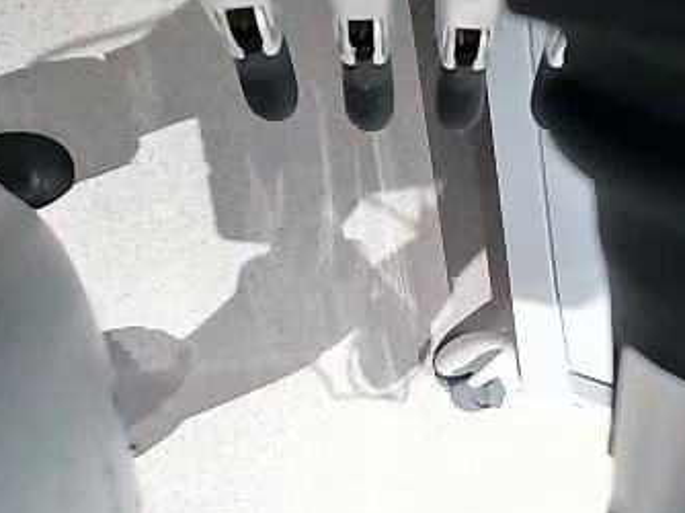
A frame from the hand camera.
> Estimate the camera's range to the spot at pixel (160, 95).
0.651 m.
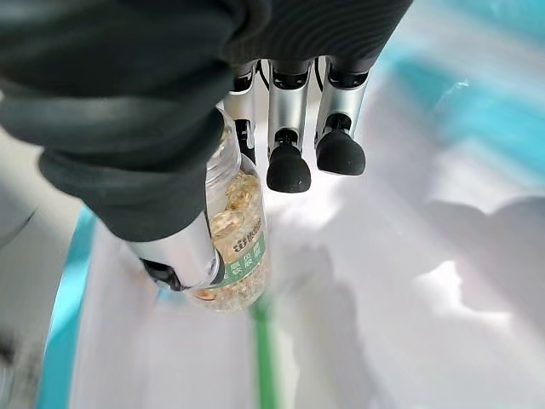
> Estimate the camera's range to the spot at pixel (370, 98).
0.364 m.
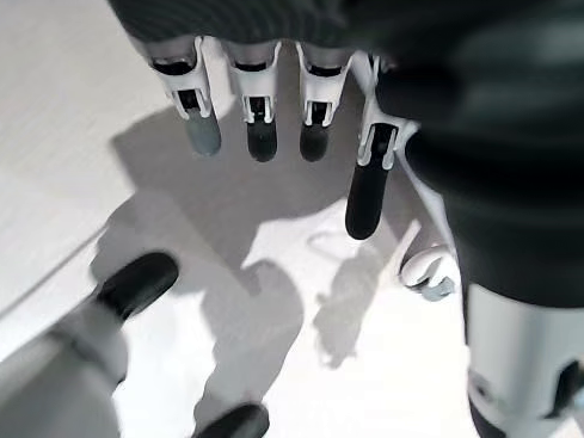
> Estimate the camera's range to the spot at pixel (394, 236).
0.717 m.
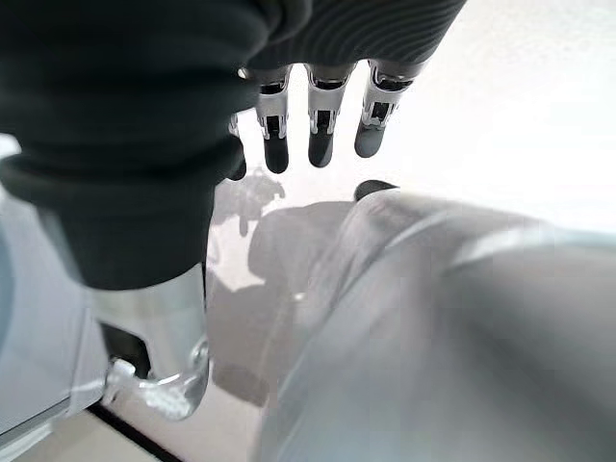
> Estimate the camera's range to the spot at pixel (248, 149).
0.665 m.
